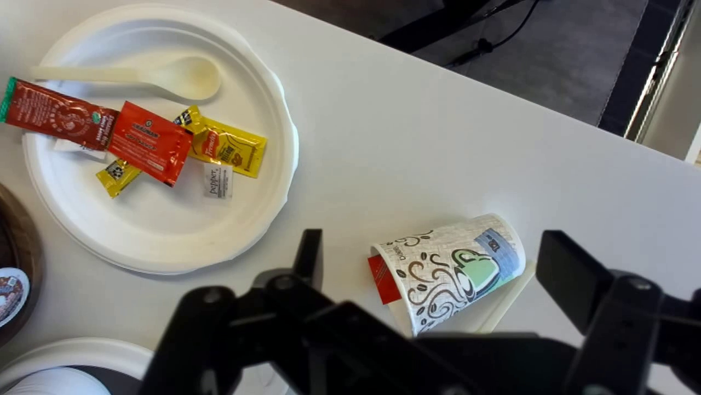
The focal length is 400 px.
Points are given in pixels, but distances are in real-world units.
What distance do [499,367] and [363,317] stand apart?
1.22 inches

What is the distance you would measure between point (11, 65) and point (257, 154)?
22.2cm

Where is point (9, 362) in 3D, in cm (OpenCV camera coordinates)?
(-29.4, 14.1, 34.5)

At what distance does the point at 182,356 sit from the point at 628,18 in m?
1.703

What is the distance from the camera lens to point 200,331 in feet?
0.308

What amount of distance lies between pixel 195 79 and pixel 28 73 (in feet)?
0.466

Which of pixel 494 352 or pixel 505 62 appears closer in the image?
pixel 494 352

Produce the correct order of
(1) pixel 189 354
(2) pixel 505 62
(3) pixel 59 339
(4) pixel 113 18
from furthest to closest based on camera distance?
1. (2) pixel 505 62
2. (3) pixel 59 339
3. (4) pixel 113 18
4. (1) pixel 189 354

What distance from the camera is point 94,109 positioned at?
0.341 meters

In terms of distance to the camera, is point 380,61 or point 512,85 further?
point 512,85

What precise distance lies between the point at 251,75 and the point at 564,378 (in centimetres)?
33.5

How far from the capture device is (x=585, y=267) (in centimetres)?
12.7

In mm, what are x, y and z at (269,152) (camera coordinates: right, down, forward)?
(-76, -42, 364)

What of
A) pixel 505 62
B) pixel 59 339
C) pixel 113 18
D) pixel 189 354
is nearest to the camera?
pixel 189 354

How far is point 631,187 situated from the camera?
399 mm

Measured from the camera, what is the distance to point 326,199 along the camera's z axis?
0.379 meters

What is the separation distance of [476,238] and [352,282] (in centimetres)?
12.6

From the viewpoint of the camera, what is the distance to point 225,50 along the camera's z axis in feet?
1.143

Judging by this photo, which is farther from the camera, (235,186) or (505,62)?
(505,62)

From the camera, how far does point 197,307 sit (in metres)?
0.102

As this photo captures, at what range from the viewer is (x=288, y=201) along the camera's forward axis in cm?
37.7

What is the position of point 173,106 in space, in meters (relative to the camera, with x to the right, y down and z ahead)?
(-0.160, -0.083, 0.359)

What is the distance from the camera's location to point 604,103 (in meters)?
1.367
